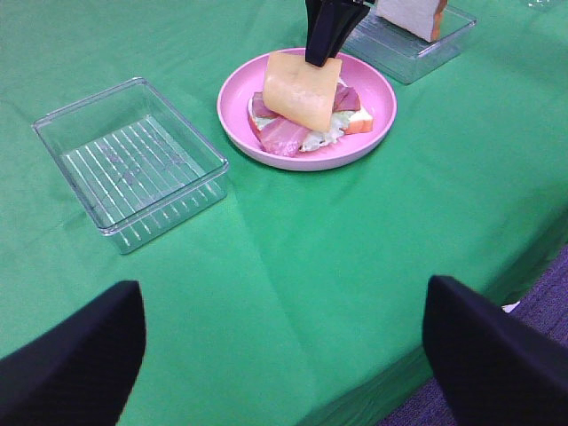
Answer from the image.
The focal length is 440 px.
Grasp planning: width of the slice located at (298, 92) (cm)? Just the number. -> 7.8
At what distance from the camera does the plate appear (cm)? Just the number. -> 54.3
Tell me the distance from the viewpoint to the slice located at (298, 92). In cm, please. Just the number. -> 46.5
